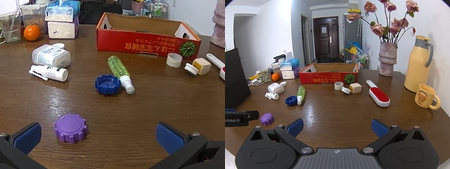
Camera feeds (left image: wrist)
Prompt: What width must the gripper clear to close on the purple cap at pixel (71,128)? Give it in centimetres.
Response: About 5.2 cm across.

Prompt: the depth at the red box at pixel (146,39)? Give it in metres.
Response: Roughly 0.509 m from the viewpoint.

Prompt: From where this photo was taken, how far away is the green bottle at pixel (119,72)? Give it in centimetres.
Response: Around 40.2 cm.

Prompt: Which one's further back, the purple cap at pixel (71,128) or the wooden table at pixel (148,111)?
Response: Farther: the wooden table

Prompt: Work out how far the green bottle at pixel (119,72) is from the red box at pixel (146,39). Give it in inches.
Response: Roughly 6.9 in in a straight line.

